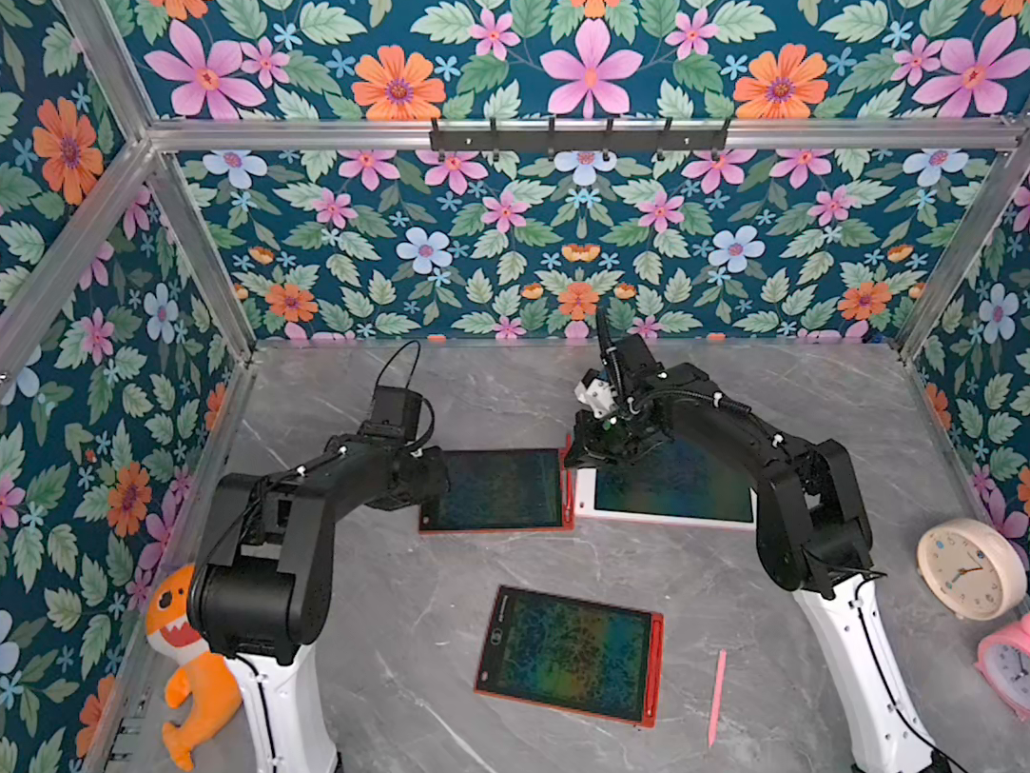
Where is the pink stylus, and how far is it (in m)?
(716, 703), 0.845 m
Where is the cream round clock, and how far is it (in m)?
(973, 569), 0.871 m
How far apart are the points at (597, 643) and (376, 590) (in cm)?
30.6
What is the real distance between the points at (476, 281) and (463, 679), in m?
0.627
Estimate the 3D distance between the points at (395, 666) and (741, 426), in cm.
52.6
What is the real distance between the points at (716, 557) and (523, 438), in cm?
34.3
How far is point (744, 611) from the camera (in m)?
0.925
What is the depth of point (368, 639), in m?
0.905
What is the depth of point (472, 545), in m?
0.983
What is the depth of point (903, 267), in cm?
114.6
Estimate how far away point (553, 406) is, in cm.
113.6
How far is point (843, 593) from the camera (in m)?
0.658
